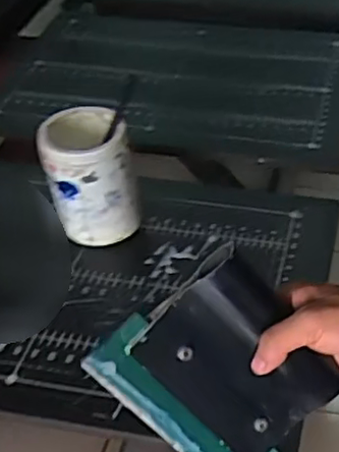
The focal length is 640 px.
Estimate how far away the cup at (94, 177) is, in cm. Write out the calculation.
Opposite edges: (76, 107), (102, 247)
Physical size ~ 17.4 cm
Size in the image = sqrt((102 - 76)**2 + (247 - 107)**2) = 142 px
Depth = focal length * physical size / size in the image = 640 * 17.4 / 142 = 78.4 cm
